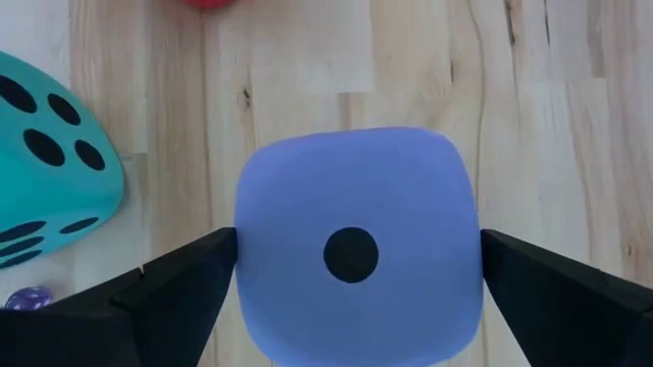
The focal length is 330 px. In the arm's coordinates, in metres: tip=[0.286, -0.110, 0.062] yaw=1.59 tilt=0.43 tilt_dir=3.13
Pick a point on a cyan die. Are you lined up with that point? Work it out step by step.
Cyan die: pixel (59, 162)
Going straight down, the gripper lands at: (359, 241)
Error right in the picture ~ -0.122 m
Error up in the picture ~ 0.029 m
Picture right, in the arm's axes = (cos(yaw), sin(yaw)) = (cos(1.59), sin(1.59)) = (-0.019, 1.000)
Picture up, in the arm's axes = (-sin(yaw), cos(yaw)) = (-1.000, -0.019)
Move = error right * picture right + error up * picture up = -0.122 * (-0.019, 1.000) + 0.029 * (-1.000, -0.019) = (-0.027, -0.123) m
New position = tip + move = (0.286, -0.110) + (-0.027, -0.123) = (0.259, -0.233) m
Distance to move = sqrt((-0.027)**2 + (-0.123)**2) = 0.126 m
Lined up (within 0.02 m)? 0.126 >= 0.02, so no
